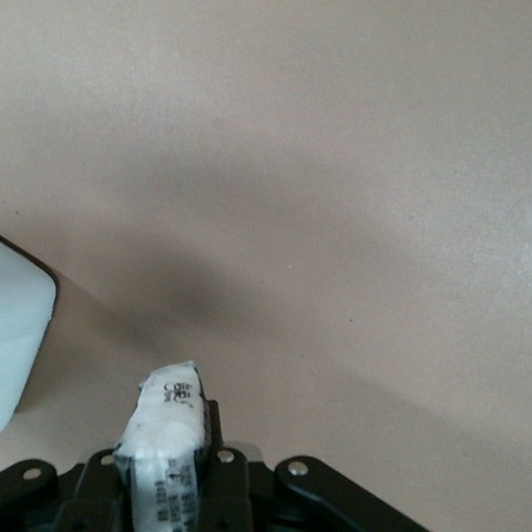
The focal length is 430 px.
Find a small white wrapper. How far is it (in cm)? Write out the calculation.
Pixel: (164, 440)
Opposite edges: (118, 446), (207, 446)
Size in pixels = 207 - 118 = 89 px
Actual size ≈ 2.4 cm
Distance from the camera = focal length × actual size / size in pixels = 430 × 2.4 / 89 = 11.6 cm
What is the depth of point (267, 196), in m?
0.244
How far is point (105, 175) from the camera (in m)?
0.277
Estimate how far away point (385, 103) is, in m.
0.217
